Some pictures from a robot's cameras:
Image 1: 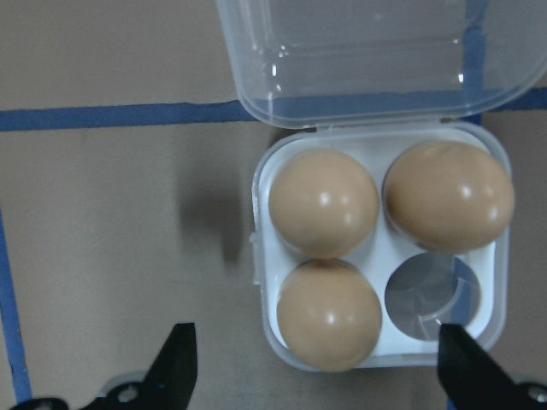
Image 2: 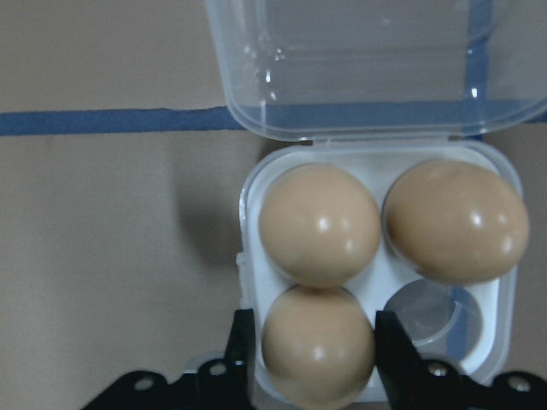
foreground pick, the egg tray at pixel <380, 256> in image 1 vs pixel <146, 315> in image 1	The egg tray at pixel <380, 256> in image 1
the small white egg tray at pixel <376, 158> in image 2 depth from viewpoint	14.5 cm
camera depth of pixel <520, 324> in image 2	19.2 cm
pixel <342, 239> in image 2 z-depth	11.9 cm
